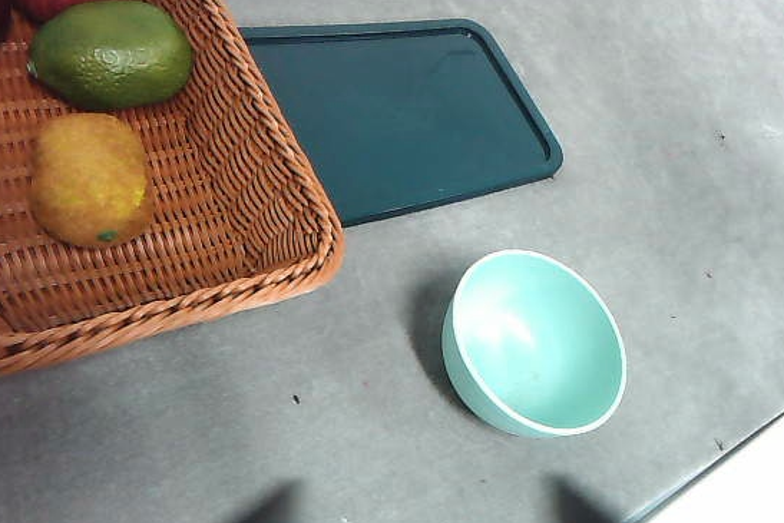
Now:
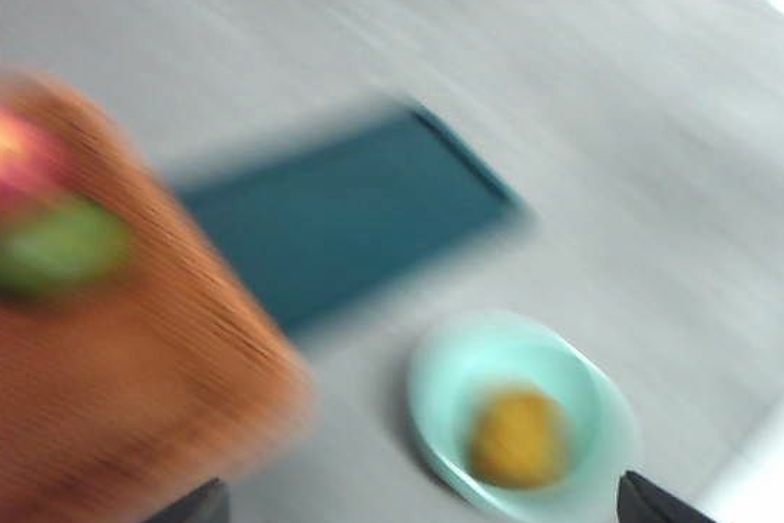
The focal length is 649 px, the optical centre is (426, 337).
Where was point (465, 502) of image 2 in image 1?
[461, 416]
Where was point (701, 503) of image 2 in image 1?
[675, 477]
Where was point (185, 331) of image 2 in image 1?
[233, 177]
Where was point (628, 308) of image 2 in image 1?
[645, 287]
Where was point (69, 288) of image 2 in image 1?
[131, 99]
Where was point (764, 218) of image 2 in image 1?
[783, 243]
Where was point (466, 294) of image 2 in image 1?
[500, 229]
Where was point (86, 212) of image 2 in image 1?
[166, 29]
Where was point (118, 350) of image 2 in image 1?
[161, 178]
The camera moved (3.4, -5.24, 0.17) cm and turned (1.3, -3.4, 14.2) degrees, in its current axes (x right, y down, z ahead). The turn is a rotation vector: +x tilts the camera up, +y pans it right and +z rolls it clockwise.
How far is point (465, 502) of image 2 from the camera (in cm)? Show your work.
Match in image 1: (461, 416)
Lens distortion: small
With the camera's turn undone = (461, 416) rotated by (-1.3, 3.4, -14.2) degrees = (520, 415)
Shift in y = 415 - 502 = -87 px
Pixels from centre = 415 - 337 = 78 px
Depth = (focal length · move down - pixels from centre · move ahead) / shift = (649 · (-5.24) - 78 · 0.17) / (-87) = (-3400.76 - 13.26) / (-87) = -3414.02 / (-87) = 39.2 cm
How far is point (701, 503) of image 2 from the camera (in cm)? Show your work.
Match in image 1: (675, 477)
Lens distortion: small
With the camera's turn undone = (675, 477) rotated by (-1.3, 3.4, -14.2) degrees = (751, 424)
Shift in y = 424 - 503 = -79 px
Pixels from centre = 424 - 337 = 87 px
Depth = (focal length · move down - pixels from centre · move ahead) / shift = (649 · (-5.24) - 87 · 0.17) / (-79) = (-3400.76 - 14.79) / (-79) = -3415.55 / (-79) = 43.2 cm
